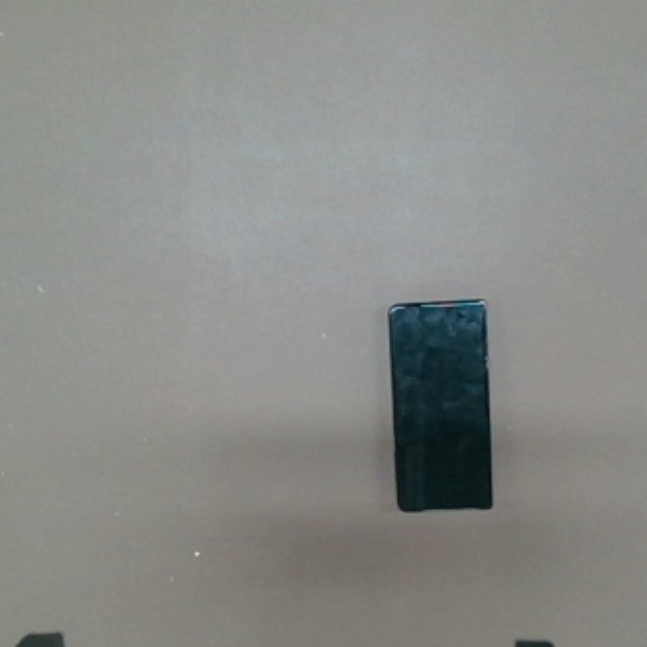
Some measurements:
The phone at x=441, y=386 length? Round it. 0.15 meters.
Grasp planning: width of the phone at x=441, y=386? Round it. 0.07 meters.
